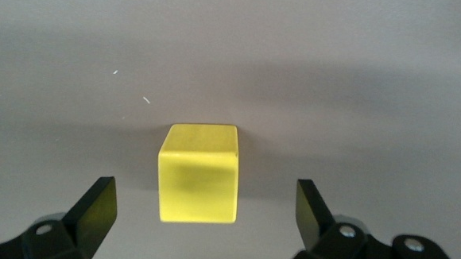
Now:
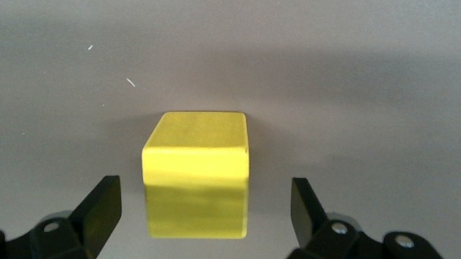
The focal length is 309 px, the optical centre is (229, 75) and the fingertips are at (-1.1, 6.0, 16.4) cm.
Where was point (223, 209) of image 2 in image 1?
[218, 200]
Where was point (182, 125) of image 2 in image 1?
[187, 135]
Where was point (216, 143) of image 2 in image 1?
[214, 149]
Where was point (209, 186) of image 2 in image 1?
[208, 182]
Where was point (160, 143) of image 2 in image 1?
[172, 148]
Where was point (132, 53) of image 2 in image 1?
[148, 76]
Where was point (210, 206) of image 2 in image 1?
[208, 197]
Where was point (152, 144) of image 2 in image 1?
[165, 149]
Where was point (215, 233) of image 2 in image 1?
[211, 219]
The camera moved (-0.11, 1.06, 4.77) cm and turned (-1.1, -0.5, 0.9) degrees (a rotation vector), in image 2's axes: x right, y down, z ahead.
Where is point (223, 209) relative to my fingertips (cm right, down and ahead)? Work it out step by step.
Match in image 1: (218, 200)
Lens distortion: small
With the camera's turn undone = (218, 200) rotated by (1.1, 0.5, -0.9) degrees = (223, 193)
Shift in y = 193 - 209 = -16 px
Pixels from centre = 193 - 75 = 118 px
Depth = (focal length * move down - pixels from centre * move ahead) / shift = (309 * 1.06 - 118 * 4.77) / (-16) = (327.54 - 562.86) / (-16) = -235.32 / (-16) = 14.7 cm
Right of the camera = (x - centre x) * depth / focal length = (223 - 229) * 14.7 / 309 = -0.3 cm
Down from the camera = (y - centre y) * depth / focal length = (209 - 75) * 14.7 / 309 = 6.4 cm
Offset = (right, down, depth) - fingertips = (-0.3, 6.4, 14.7) - (-1.1, 6.0, 16.4) = (0.8, 0.4, -1.7) cm
Between the fingers? yes
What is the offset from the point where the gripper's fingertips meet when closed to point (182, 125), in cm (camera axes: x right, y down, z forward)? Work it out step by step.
Match in image 1: (187, 135)
Lens distortion: small
With the camera's turn undone = (187, 135) rotated by (1.1, 0.5, -0.9) degrees = (191, 129)
Shift in x = 191 - 182 = 9 px, too small to triangulate
Estimated depth ~ 16.7 cm
Right of the camera = (x - centre x) * depth / focal length = (182 - 229) * 16.7 / 309 = -2.5 cm
Down from the camera = (y - centre y) * depth / focal length = (125 - 75) * 16.7 / 309 = 2.7 cm
Offset = (right, down, depth) - fingertips = (-2.5, 2.7, 16.7) - (-1.1, 6.0, 16.4) = (-1.4, -3.3, 0.3) cm
Between the fingers? no
